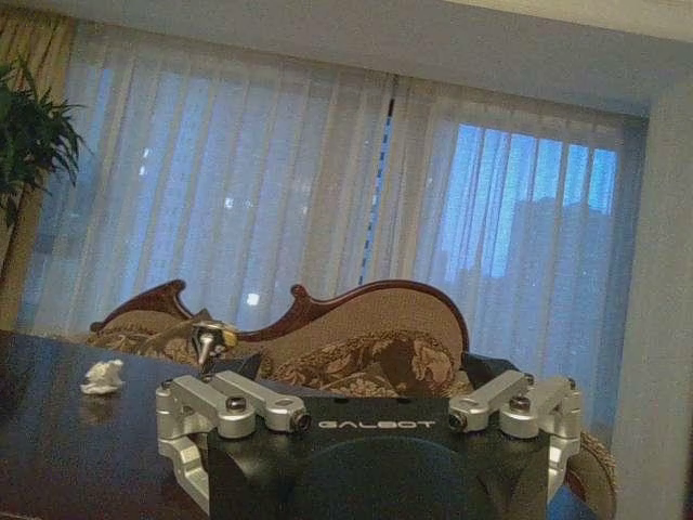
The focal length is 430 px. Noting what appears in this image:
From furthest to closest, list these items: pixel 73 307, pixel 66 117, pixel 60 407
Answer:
1. pixel 73 307
2. pixel 66 117
3. pixel 60 407

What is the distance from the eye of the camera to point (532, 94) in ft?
7.85

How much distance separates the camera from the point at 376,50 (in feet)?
7.38

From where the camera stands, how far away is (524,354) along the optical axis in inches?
100.26

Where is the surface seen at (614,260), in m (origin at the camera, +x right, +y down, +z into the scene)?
(1.660, -0.013, 2.566)

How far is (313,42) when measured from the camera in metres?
2.29

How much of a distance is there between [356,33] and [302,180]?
88.8 cm

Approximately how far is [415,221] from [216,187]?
1260 mm

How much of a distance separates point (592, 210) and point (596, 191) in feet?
0.42

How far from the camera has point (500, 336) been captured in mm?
2569

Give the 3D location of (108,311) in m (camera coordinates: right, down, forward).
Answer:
(-1.431, 0.299, 2.578)

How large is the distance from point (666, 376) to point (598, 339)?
0.78 metres

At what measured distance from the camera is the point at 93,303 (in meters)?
2.58

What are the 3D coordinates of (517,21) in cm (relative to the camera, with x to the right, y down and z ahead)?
(74.9, -103.7, 180.2)

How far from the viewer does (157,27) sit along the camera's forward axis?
2445 millimetres

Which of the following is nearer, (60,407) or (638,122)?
(60,407)

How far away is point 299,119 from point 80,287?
67.26 inches

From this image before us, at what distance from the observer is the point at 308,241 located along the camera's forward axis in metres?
2.62

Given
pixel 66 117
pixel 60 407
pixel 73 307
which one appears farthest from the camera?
pixel 73 307

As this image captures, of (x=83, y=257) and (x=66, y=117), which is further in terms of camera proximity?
(x=83, y=257)

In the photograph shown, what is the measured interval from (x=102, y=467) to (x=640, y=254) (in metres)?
2.38

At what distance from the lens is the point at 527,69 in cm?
215.1

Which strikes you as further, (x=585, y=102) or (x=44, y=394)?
(x=585, y=102)
